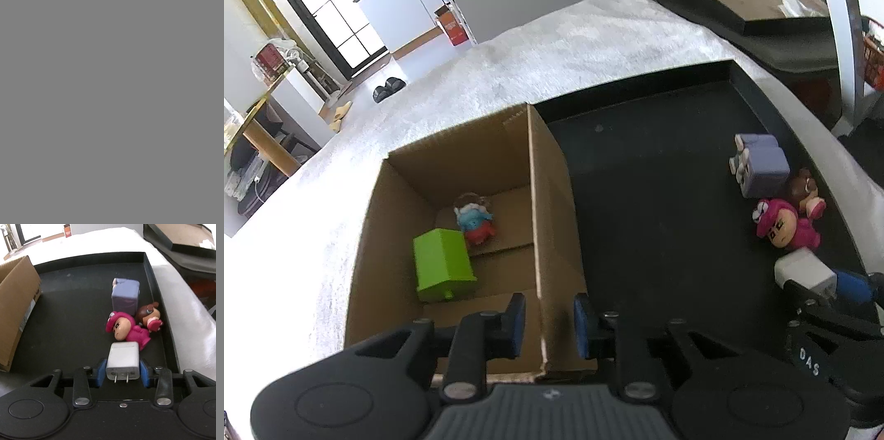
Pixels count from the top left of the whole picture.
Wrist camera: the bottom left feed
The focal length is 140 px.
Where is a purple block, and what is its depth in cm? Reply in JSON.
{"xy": [125, 295], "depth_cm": 19.0}
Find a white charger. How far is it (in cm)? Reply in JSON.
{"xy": [123, 358], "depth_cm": 12.9}
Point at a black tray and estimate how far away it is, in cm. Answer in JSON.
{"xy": [75, 309], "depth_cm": 22.9}
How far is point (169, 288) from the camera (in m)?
0.25
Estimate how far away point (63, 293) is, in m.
0.26
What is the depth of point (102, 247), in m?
0.40
